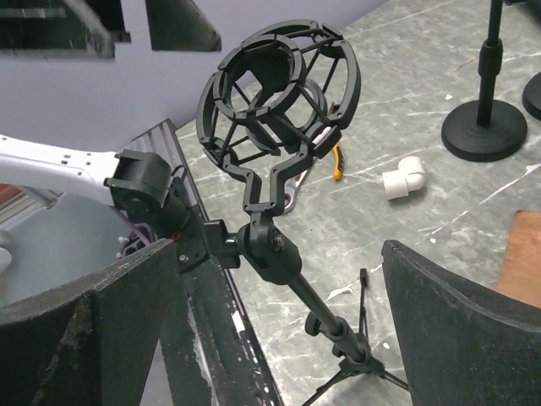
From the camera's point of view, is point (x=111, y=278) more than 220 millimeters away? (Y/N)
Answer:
N.
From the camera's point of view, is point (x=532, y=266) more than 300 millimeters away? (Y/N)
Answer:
Y.
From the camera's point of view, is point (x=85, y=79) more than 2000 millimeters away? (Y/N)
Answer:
N.
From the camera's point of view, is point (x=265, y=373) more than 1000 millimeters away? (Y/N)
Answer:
N.
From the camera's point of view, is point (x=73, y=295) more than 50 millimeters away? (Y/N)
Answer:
Y.
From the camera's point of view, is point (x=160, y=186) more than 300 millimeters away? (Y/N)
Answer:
Y.
